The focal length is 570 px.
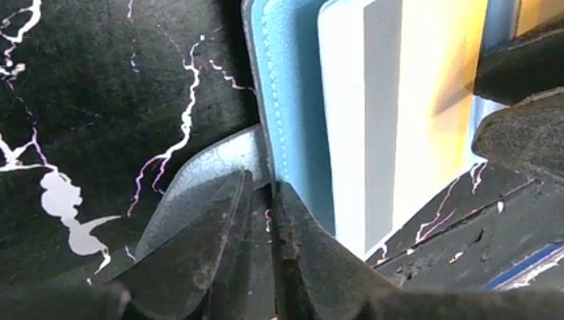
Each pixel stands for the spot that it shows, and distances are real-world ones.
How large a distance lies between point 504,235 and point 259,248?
14.3 centimetres

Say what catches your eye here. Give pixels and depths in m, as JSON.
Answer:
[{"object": "card holder", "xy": [283, 62], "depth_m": 0.125}]

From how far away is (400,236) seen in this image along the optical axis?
214mm

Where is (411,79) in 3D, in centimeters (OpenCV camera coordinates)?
(3.3, -2.1, 14.6)

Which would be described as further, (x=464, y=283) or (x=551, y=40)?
(x=464, y=283)

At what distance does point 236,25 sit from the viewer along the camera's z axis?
122 mm

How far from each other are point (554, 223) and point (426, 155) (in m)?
0.155

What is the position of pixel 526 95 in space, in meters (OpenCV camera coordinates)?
(0.072, -0.019, 0.167)

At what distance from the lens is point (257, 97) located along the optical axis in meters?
0.130

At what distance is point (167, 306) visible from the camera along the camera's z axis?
6.9 centimetres

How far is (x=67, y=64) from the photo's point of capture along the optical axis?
0.108 meters

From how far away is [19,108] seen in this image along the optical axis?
10.8 cm

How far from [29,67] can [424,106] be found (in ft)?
0.333

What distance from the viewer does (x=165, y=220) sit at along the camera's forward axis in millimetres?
143

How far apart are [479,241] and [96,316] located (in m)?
0.244

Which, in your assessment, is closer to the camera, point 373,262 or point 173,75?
point 173,75

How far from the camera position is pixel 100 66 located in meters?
0.111

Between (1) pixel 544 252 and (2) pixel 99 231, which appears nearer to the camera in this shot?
(2) pixel 99 231
